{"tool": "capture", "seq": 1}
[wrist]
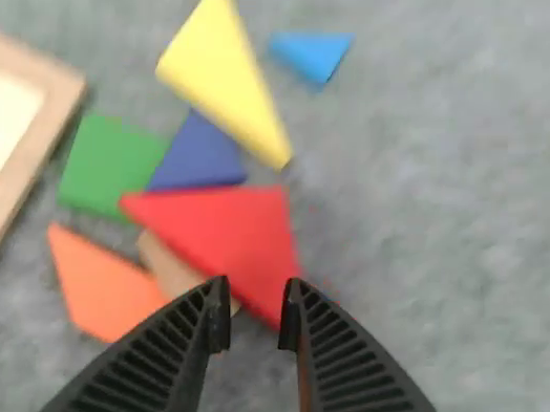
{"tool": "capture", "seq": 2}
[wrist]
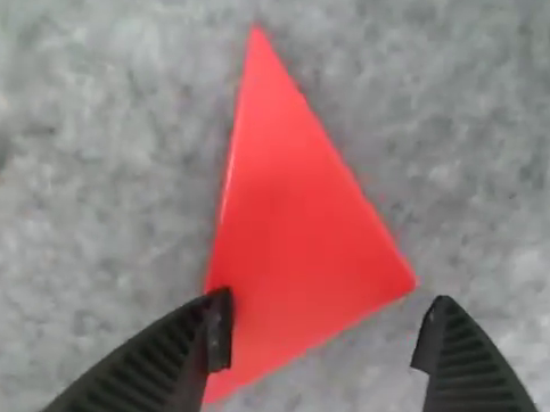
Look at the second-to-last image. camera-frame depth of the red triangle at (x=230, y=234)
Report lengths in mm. 187mm
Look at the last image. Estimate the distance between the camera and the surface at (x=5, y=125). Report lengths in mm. 107mm
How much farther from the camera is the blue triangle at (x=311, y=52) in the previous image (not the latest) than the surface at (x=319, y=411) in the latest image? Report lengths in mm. 97mm
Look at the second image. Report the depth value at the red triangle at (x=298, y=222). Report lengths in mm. 112mm
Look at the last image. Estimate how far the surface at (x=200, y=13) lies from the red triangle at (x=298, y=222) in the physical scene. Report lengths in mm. 47mm
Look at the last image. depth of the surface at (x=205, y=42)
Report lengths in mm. 106mm
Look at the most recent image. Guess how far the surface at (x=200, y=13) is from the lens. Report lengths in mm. 104mm
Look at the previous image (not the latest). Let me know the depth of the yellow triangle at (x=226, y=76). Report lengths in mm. 210mm
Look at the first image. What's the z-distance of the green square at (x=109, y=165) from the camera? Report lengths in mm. 182mm
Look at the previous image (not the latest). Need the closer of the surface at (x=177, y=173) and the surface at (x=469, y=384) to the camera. the surface at (x=177, y=173)
